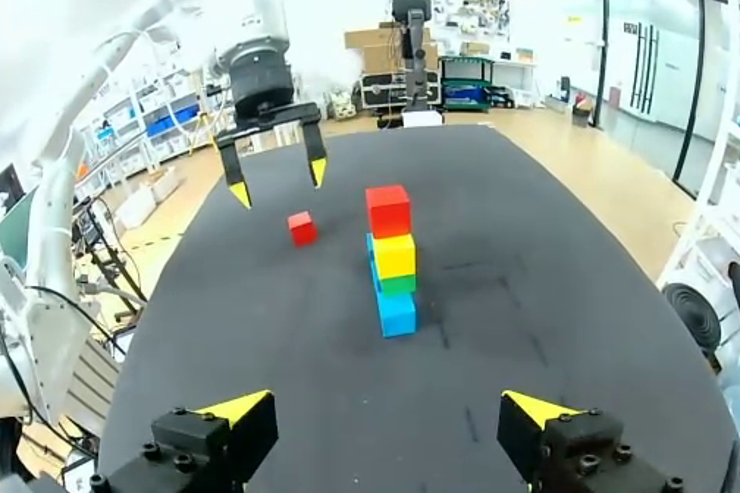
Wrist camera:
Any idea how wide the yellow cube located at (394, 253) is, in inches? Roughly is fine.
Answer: 1
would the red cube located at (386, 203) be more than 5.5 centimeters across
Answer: nope
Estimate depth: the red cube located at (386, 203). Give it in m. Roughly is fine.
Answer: 0.22
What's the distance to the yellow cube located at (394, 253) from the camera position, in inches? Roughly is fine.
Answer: 9
